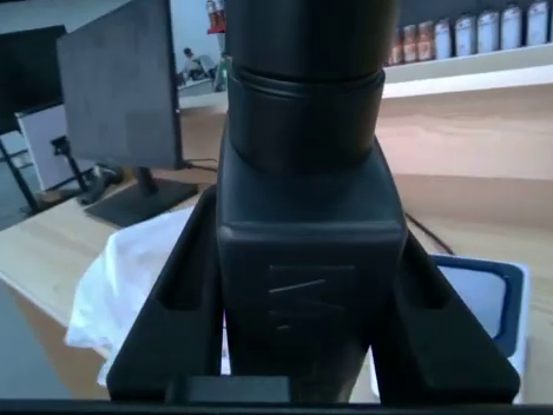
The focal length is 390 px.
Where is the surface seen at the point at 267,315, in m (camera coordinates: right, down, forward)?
(-0.002, 0.024, 0.085)

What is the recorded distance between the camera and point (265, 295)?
8.1 cm

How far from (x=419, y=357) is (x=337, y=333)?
22 mm

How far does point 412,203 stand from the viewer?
574 mm

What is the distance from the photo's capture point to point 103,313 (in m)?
0.435

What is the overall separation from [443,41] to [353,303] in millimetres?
2068

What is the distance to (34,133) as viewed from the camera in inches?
48.77

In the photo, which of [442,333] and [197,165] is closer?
[442,333]

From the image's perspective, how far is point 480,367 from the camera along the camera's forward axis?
0.069 metres

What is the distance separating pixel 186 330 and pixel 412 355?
43mm

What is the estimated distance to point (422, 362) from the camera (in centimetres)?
7.0

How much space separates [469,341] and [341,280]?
27 millimetres

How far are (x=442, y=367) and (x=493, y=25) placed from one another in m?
2.025

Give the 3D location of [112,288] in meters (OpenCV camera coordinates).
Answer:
(-0.201, 0.099, 0.456)

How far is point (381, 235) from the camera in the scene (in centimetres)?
7.4

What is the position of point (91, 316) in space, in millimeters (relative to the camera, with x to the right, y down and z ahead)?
(-216, 127, 433)

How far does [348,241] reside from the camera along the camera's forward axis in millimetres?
73

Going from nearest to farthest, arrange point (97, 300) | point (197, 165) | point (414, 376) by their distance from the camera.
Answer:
1. point (414, 376)
2. point (97, 300)
3. point (197, 165)

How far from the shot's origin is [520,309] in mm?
268

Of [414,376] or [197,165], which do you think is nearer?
[414,376]

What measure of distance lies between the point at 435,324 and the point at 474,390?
0.56 inches

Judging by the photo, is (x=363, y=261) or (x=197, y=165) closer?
(x=363, y=261)

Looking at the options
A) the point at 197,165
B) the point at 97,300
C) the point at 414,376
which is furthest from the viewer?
the point at 197,165
